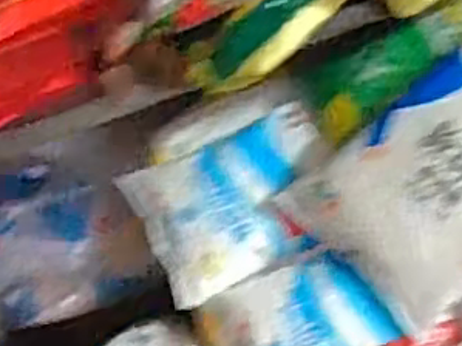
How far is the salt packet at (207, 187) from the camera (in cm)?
66.6
